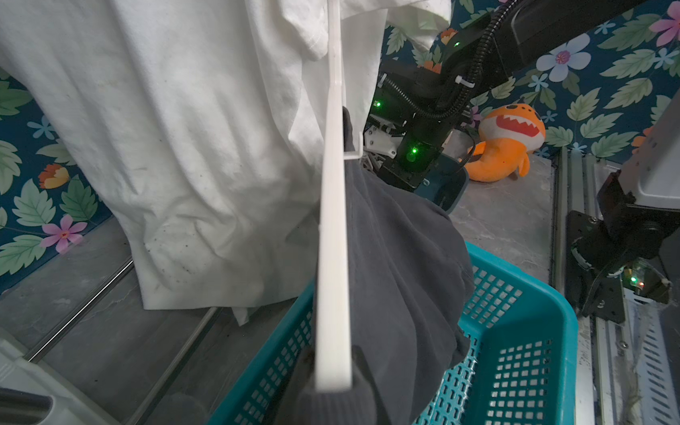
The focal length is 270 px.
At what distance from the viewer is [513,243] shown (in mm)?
492

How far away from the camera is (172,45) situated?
235mm

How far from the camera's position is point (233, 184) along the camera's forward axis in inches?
12.93

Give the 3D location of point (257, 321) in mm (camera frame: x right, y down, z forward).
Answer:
(-118, 144, 384)

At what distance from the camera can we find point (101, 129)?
0.954 feet

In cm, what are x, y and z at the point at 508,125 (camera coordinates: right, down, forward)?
(35.1, -17.1, 56.2)

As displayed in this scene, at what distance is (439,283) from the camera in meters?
0.244

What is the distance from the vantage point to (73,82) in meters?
0.262

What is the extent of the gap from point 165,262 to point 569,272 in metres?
0.620

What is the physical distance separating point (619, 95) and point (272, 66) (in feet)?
2.369

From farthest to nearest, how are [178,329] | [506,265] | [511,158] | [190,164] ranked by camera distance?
1. [511,158]
2. [178,329]
3. [506,265]
4. [190,164]

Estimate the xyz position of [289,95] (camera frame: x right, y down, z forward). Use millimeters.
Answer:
(-51, -111, 268)

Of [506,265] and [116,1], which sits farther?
[506,265]

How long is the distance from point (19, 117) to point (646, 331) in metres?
0.931

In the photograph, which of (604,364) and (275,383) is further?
(604,364)

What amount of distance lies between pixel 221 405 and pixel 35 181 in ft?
1.426

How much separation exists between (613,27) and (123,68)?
794mm

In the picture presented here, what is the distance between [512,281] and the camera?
13.16 inches

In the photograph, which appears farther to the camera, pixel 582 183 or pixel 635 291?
pixel 582 183

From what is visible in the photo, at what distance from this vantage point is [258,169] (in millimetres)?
325

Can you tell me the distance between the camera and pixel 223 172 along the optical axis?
320mm

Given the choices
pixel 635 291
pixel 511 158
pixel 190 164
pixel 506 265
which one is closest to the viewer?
pixel 190 164

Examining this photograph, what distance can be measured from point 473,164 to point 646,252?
0.285m
